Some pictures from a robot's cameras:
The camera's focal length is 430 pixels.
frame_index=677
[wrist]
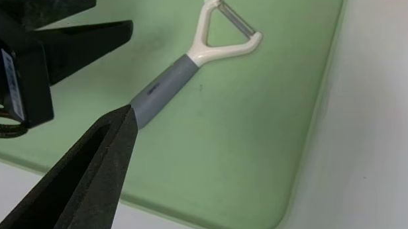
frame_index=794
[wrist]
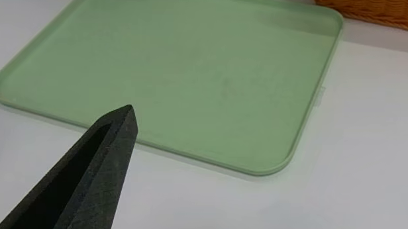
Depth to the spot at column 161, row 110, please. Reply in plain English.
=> Around 48.9cm.
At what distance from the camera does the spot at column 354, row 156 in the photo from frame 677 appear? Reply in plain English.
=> I'd estimate 31.3cm.
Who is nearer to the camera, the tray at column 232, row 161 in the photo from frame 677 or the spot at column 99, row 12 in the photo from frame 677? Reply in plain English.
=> Pretty sure it's the tray at column 232, row 161 in the photo from frame 677.
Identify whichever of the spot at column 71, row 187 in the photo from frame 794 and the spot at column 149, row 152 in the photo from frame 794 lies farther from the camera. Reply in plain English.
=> The spot at column 149, row 152 in the photo from frame 794 lies farther out.
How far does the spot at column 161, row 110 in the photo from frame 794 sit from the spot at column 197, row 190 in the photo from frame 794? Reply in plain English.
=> Roughly 11.4cm.
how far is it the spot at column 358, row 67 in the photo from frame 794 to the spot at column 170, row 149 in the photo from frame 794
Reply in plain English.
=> The distance is about 23.4cm.
